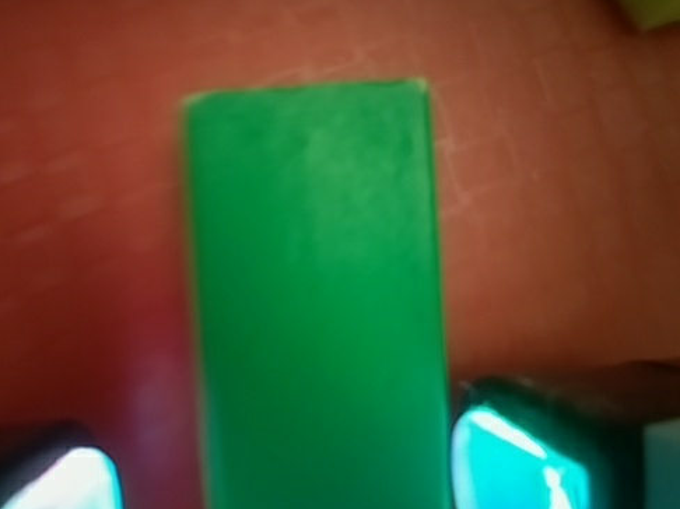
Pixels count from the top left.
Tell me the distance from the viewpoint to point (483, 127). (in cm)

7.4 centimetres

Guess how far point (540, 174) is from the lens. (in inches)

3.0 inches

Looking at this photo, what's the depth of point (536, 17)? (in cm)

7.6 centimetres

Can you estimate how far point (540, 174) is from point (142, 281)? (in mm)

63 millimetres

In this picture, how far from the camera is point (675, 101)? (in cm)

8.0 centimetres

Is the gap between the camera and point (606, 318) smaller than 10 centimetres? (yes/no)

yes

